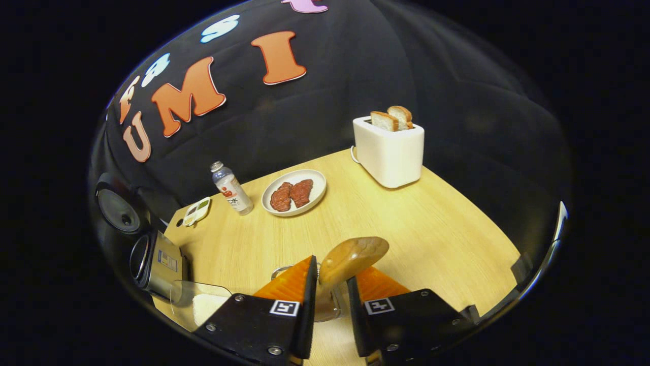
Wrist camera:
Where in the image can you see a small bottle?
[231, 188]

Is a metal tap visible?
No.

Where in the image can you see a wooden table?
[406, 223]

